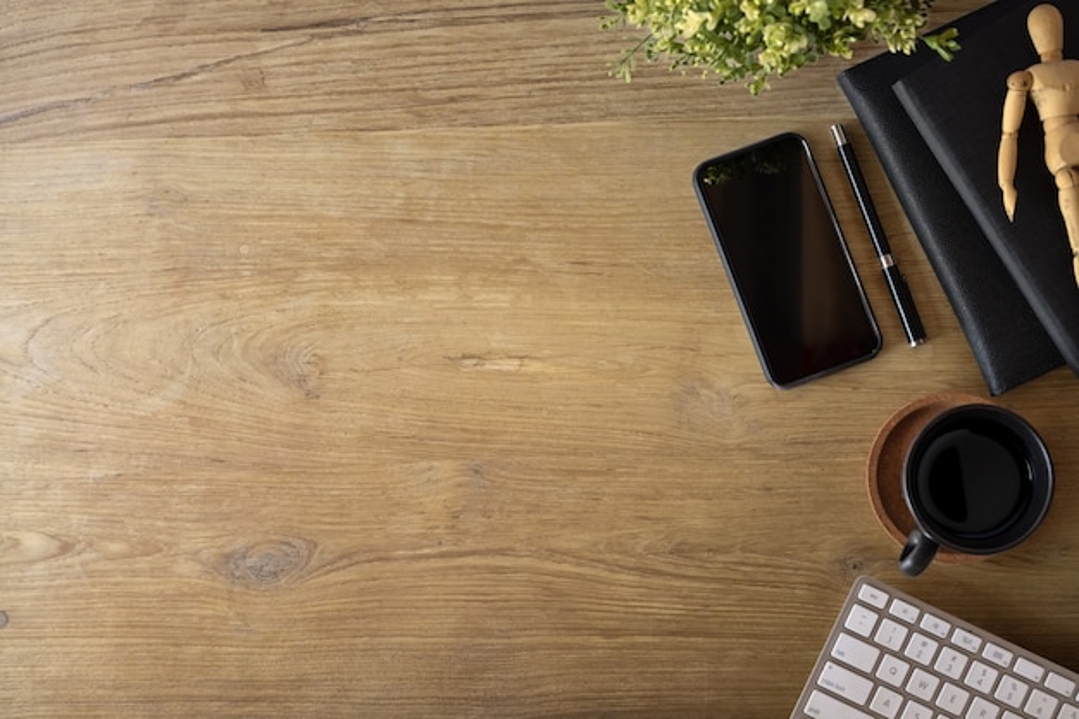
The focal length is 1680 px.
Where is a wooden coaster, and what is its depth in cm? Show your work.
Position in the image: (893, 466)
Edges: (897, 542), (916, 400)
Span in pixels = sqrt((916 - 897)^2 + (542 - 400)^2) = 143 px
Real span ≈ 8.6 cm
Depth = focal length * real span / span in pixels = 1680 * 8.6 / 143 = 101.0 cm
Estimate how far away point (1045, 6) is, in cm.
95.7
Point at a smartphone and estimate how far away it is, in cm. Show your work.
Position in the image: (786, 261)
Edges: (743, 149), (829, 373)
Span in pixels = sqrt((829 - 743)^2 + (373 - 149)^2) = 240 px
Real span ≈ 14.5 cm
Depth = focal length * real span / span in pixels = 1680 * 14.5 / 240 = 101.5 cm
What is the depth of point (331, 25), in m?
1.038
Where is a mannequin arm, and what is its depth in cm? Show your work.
Position in the image: (1012, 137)
Edges: (1009, 218), (1021, 71)
Span in pixels = sqrt((1021 - 1009)^2 + (218 - 71)^2) = 147 px
Real span ≈ 8.3 cm
Depth = focal length * real span / span in pixels = 1680 * 8.3 / 147 = 94.9 cm
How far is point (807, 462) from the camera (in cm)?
101.8
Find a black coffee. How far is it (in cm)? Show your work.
Position in the image: (974, 480)
Edges: (919, 492), (1029, 466)
Span in pixels = sqrt((1029 - 919)^2 + (492 - 466)^2) = 113 px
Real span ≈ 6.7 cm
Depth = focal length * real span / span in pixels = 1680 * 6.7 / 113 = 99.6 cm
